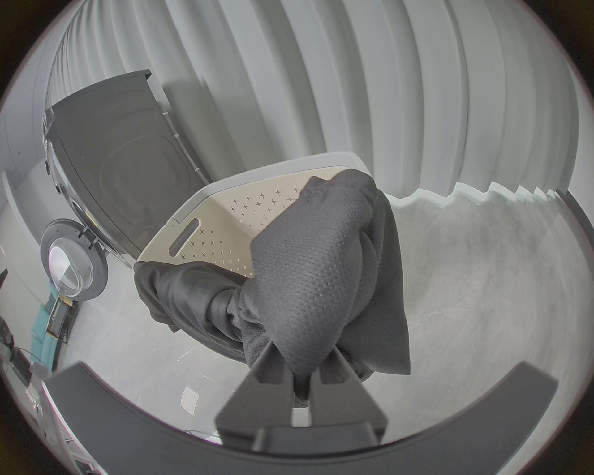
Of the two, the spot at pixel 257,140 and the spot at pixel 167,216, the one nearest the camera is the spot at pixel 167,216.
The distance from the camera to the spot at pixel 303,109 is 47.9 cm.
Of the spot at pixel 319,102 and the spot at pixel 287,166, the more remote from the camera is the spot at pixel 319,102.
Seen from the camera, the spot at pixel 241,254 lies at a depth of 48.1 cm.
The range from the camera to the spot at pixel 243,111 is 51.9 cm.
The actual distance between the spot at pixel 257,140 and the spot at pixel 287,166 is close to 43.8 cm.
